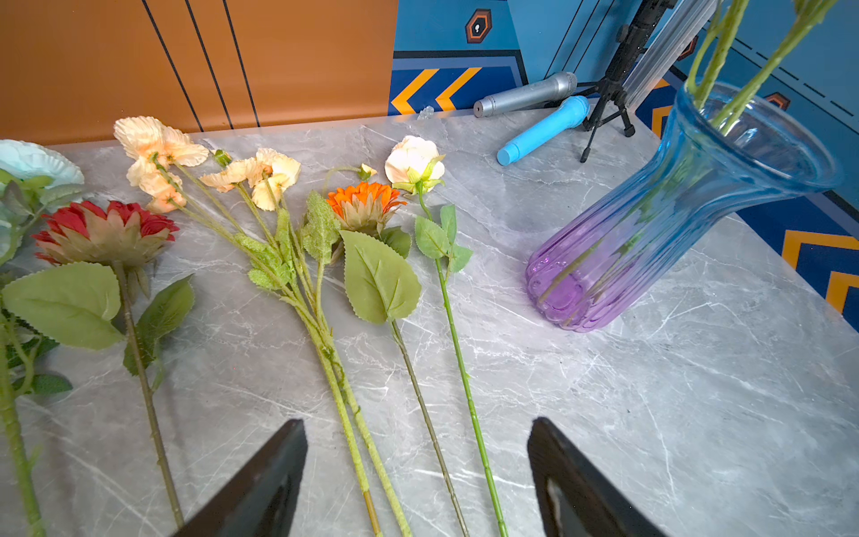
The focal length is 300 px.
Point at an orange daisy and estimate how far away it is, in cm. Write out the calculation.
Pixel: (365, 206)
Edges: (340, 221), (394, 189)
Apparent size = sqrt((394 - 340)^2 + (221 - 189)^2) = 63 px
True size ≈ 6.3 cm
Depth = focal length * true size / apparent size = 300 * 6.3 / 63 = 30.0 cm
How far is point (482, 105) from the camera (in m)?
0.51
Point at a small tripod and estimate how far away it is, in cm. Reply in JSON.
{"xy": [633, 34], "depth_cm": 46.0}
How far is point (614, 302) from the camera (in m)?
0.29
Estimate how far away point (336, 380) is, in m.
0.27
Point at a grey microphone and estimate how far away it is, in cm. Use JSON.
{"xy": [556, 88], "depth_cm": 56.8}
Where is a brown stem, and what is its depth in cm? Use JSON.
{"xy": [117, 265], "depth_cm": 26.1}
